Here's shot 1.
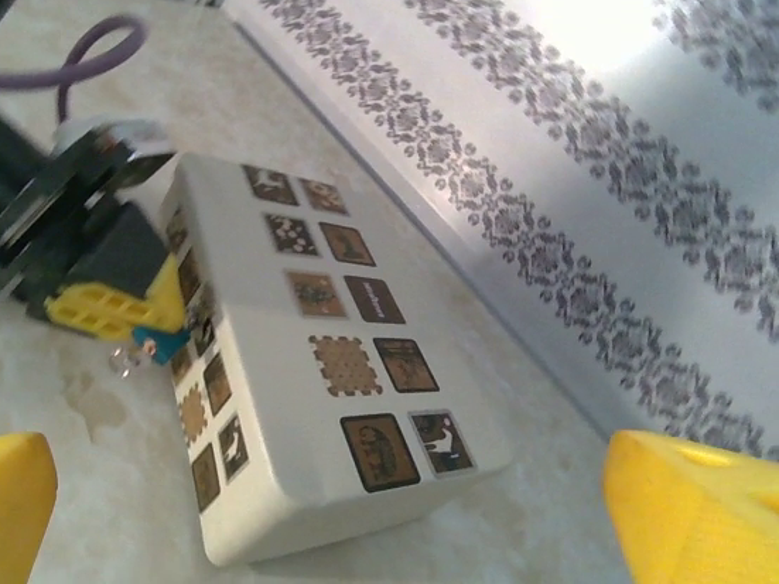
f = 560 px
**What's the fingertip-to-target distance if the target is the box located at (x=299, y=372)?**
207 mm

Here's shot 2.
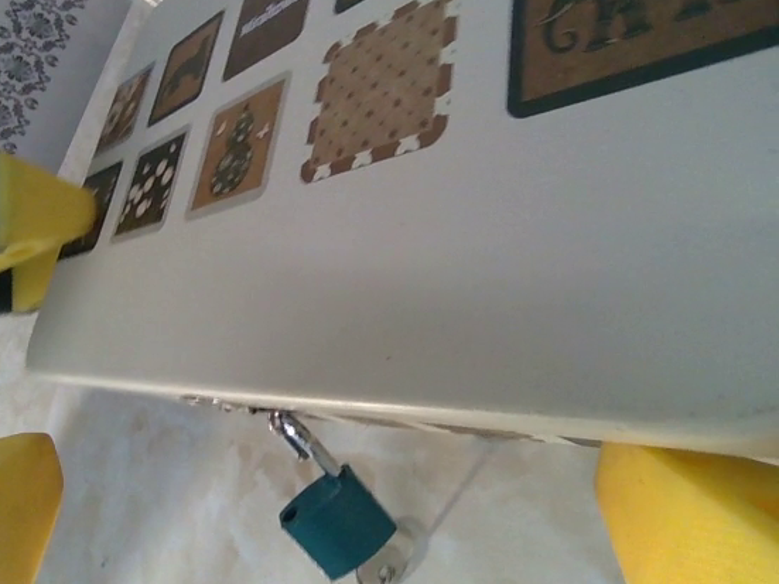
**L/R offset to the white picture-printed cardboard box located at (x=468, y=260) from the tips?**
right by 21 mm

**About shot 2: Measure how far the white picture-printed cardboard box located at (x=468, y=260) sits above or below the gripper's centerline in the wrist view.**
up by 33 mm

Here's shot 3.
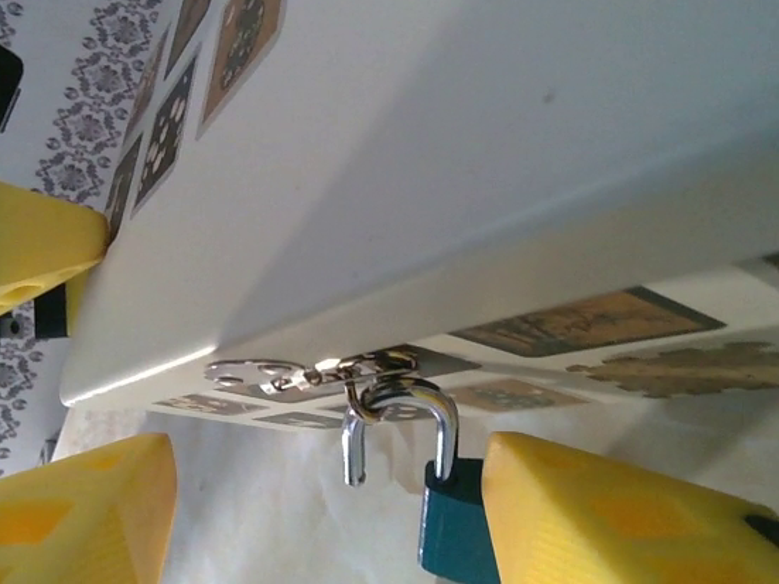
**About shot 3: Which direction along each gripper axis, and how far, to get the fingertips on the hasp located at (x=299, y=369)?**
left by 5 mm; up by 16 mm; forward by 4 mm

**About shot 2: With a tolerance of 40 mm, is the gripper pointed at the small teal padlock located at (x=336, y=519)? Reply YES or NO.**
NO

